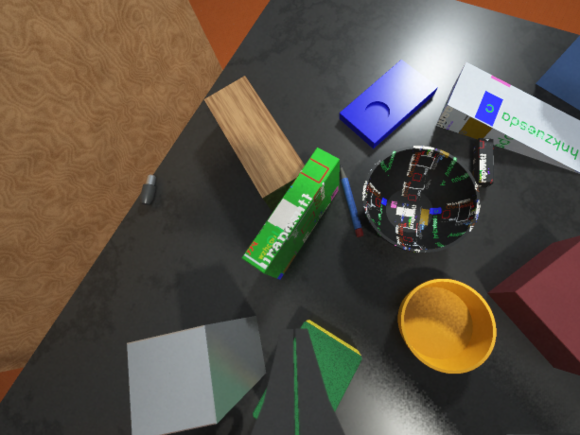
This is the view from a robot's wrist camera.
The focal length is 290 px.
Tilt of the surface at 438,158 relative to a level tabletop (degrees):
75
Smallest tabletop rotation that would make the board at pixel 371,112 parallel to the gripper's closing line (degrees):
40
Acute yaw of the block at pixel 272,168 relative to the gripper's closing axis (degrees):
61
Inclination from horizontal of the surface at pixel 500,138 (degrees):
89
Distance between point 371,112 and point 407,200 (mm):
114
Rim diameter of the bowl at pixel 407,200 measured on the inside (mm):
100
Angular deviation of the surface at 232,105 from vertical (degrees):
90
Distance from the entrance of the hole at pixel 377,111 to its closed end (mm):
4
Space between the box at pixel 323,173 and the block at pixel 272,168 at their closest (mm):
4
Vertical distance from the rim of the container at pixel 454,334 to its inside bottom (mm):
31
